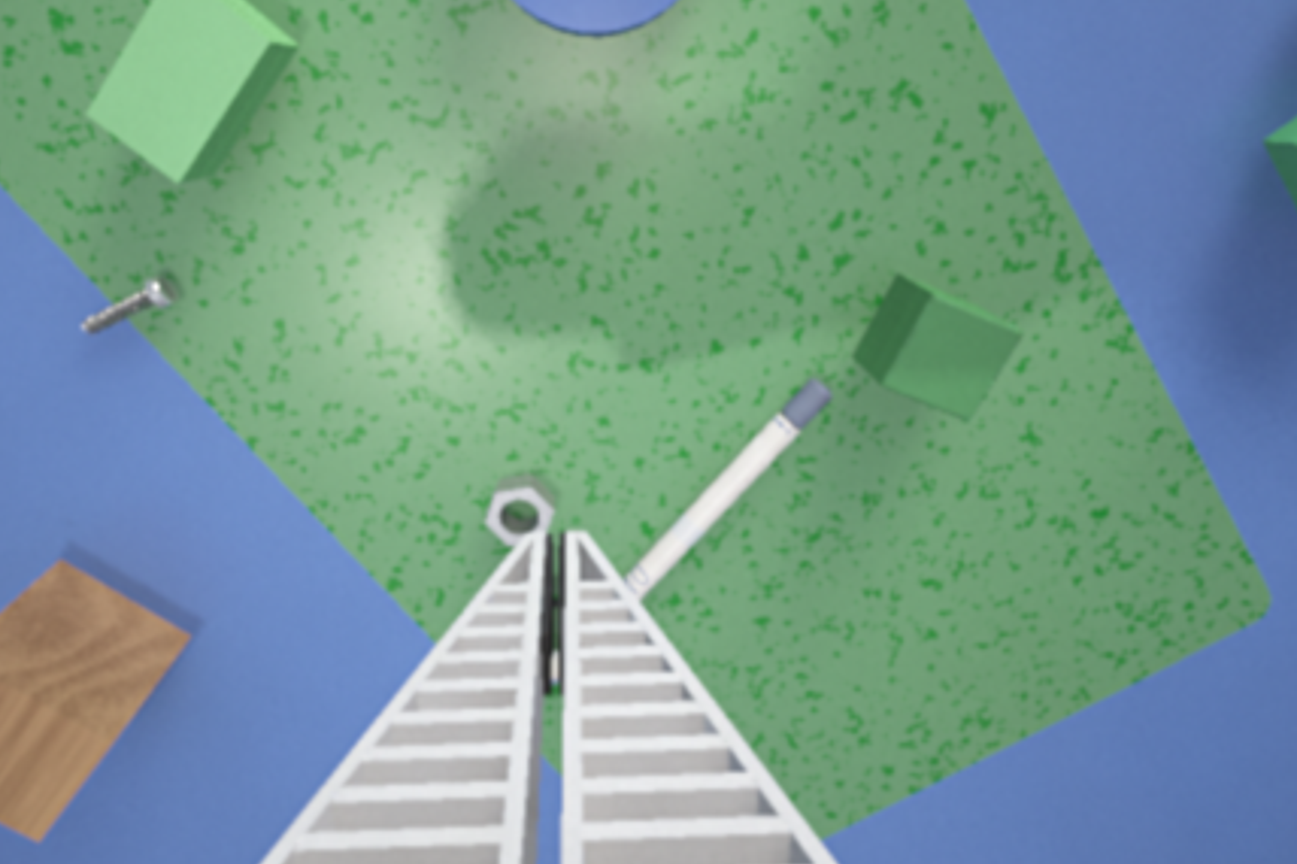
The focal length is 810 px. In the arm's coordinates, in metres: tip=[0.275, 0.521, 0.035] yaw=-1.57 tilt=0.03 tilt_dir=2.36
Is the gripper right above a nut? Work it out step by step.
Nut: at (522, 492)
Where the gripper would land: (567, 402)
Gap right in the picture ≈ -0.015 m
Gap up in the picture ≈ -0.026 m
Picture right, in the arm's axes = (cos(yaw), sin(yaw)) = (cos(-1.57), sin(-1.57)) = (0.001, -1.000)
Picture up, in the arm's axes = (-sin(yaw), cos(yaw)) = (1.000, 0.001)
Move = gap right × picture right + gap up × picture up = -0.015 × (0.001, -1.000) + (-0.026) × (1.000, 0.001) = (-0.026, 0.015) m
Target = tip + move = (0.275, 0.521) + (-0.026, 0.015) = (0.249, 0.536) m
Length of the move = √((-0.026)² + 0.015²) = 0.030 m
Lined up (within 0.02 m)? 0.030 ≥ 0.02, so no
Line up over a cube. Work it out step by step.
Cube: at (37, 698)
Where the gripper would land: (567, 402)
Gap right in the picture ≈ -0.155 m
Gap up in the picture ≈ -0.069 m
Picture right, in the arm's axes = (cos(yaw), sin(yaw)) = (cos(-1.57), sin(-1.57)) = (0.001, -1.000)
Picture up, in the arm's axes = (-sin(yaw), cos(yaw)) = (1.000, 0.001)
Move = gap right × picture right + gap up × picture up = -0.155 × (0.001, -1.000) + (-0.069) × (1.000, 0.001) = (-0.069, 0.155) m
Target = tip + move = (0.275, 0.521) + (-0.069, 0.155) = (0.206, 0.676) m
Length of the move = √((-0.069)² + 0.155²) = 0.170 m
Lined up to begin with (within 0.02 m)? 0.170 ≥ 0.02, so no
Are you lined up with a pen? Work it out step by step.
Pen: at (725, 489)
Where the gripper would land: (567, 402)
Gap right in the picture ≈ 0.048 m
Gap up in the picture ≈ -0.027 m
Picture right, in the arm's axes = (cos(yaw), sin(yaw)) = (cos(-1.57), sin(-1.57)) = (0.001, -1.000)
Picture up, in the arm's axes = (-sin(yaw), cos(yaw)) = (1.000, 0.001)
Move = gap right × picture right + gap up × picture up = 0.048 × (0.001, -1.000) + (-0.027) × (1.000, 0.001) = (-0.027, -0.048) m
Target = tip + move = (0.275, 0.521) + (-0.027, -0.048) = (0.248, 0.473) m
Length of the move = √((-0.027)² + (-0.048)²) = 0.055 m
Lined up (within 0.02 m)? 0.055 ≥ 0.02, so no
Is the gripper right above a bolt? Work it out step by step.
Bolt: at (134, 304)
Where the gripper would land: (567, 402)
Gap right in the picture ≈ -0.126 m
Gap up in the picture ≈ 0.036 m
Picture right, in the arm's axes = (cos(yaw), sin(yaw)) = (cos(-1.57), sin(-1.57)) = (0.001, -1.000)
Picture up, in the arm's axes = (-sin(yaw), cos(yaw)) = (1.000, 0.001)
Move = gap right × picture right + gap up × picture up = -0.126 × (0.001, -1.000) + 0.036 × (1.000, 0.001) = (0.036, 0.126) m
Target = tip + move = (0.275, 0.521) + (0.036, 0.126) = (0.311, 0.647) m
Length of the move = √(0.036² + 0.126²) = 0.131 m
Lined up (within 0.02 m)? 0.131 ≥ 0.02, so no
